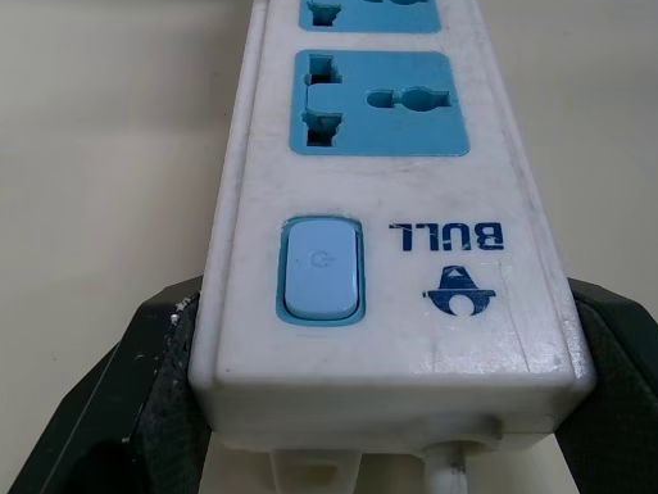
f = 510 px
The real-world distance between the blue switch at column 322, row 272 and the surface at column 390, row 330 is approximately 1.4 centimetres.
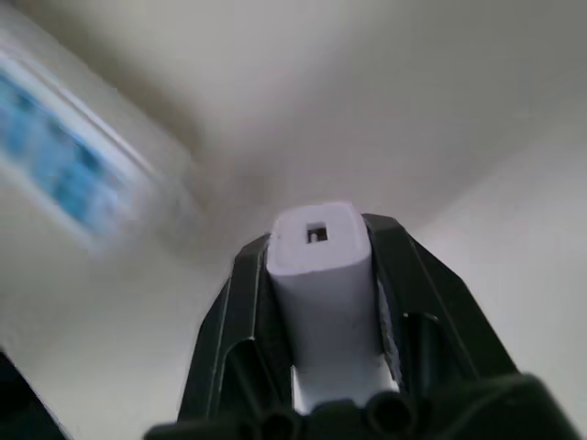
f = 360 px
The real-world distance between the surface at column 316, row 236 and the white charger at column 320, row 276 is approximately 1.2 centimetres.
